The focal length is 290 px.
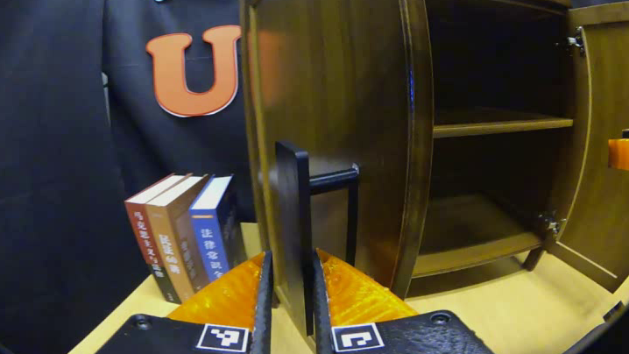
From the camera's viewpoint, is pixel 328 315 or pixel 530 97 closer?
pixel 328 315

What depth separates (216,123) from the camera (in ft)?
2.33

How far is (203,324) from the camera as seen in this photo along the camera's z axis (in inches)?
2.96

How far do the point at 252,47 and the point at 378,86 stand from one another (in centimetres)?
22.7

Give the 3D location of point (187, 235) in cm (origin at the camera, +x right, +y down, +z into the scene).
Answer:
(-19.4, 11.0, 40.1)

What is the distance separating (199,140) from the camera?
2.403ft

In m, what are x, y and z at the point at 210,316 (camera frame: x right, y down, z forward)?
(-0.036, 0.060, 0.087)

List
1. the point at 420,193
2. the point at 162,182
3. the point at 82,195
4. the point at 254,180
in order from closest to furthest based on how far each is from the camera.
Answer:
the point at 420,193, the point at 254,180, the point at 162,182, the point at 82,195

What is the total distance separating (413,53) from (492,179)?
2.230 ft

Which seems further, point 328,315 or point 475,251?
point 475,251

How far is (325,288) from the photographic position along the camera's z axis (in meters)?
0.11

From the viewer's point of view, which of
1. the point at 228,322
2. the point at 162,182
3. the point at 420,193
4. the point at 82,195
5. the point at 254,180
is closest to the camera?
the point at 228,322

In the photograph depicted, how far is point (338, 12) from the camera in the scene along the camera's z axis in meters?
0.14

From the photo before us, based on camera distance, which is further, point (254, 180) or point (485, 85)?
point (485, 85)

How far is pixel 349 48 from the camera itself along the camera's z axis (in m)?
0.14

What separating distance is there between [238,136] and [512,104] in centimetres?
68.8

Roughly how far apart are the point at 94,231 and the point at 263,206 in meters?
0.65

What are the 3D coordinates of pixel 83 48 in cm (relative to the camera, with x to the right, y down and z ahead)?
(-64.1, -36.9, 49.6)

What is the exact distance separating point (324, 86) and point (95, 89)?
76.1 centimetres

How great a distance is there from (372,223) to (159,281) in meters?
0.45

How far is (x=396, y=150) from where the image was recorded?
0.13 meters

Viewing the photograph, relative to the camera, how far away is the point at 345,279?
0.391 feet

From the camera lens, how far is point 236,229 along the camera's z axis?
0.50 m
